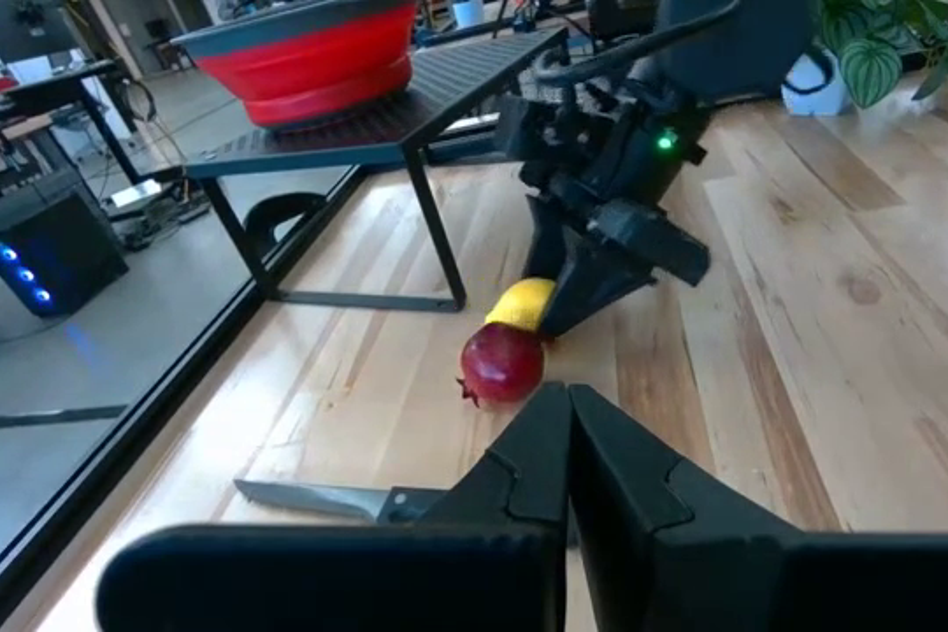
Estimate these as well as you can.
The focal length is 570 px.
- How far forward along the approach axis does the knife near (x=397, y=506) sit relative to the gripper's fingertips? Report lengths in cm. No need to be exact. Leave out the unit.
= 14
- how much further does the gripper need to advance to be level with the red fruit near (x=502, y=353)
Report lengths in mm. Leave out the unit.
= 197
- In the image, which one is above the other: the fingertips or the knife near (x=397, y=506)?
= the fingertips
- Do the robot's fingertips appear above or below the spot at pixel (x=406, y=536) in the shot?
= above
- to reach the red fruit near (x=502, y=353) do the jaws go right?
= no
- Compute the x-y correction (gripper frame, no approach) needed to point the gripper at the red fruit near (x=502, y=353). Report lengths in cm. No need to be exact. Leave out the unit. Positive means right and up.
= -2, -7
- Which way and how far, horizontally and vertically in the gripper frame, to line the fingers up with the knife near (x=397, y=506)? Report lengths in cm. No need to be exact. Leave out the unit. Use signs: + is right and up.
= -7, -13
